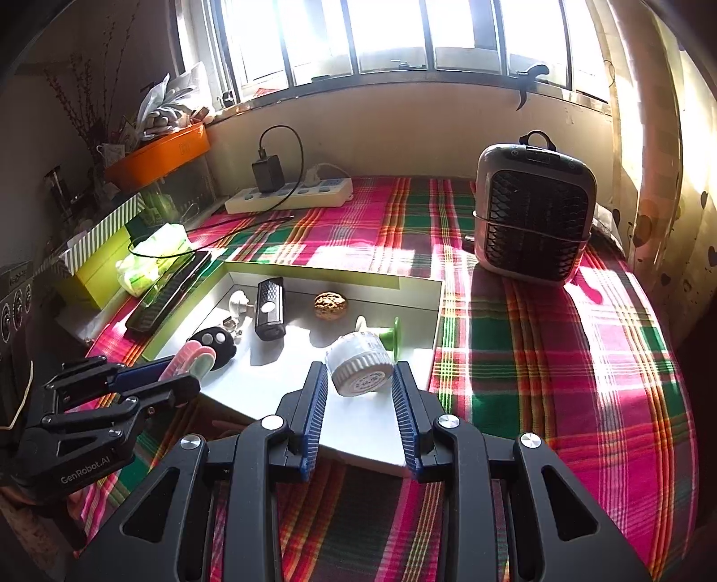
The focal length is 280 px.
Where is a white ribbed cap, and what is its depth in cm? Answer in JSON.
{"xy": [359, 362], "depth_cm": 11.1}
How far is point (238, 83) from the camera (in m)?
0.45
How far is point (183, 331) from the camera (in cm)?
24.4
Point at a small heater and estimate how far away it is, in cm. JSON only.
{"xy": [533, 213], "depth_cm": 19.6}
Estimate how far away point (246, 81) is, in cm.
48.0
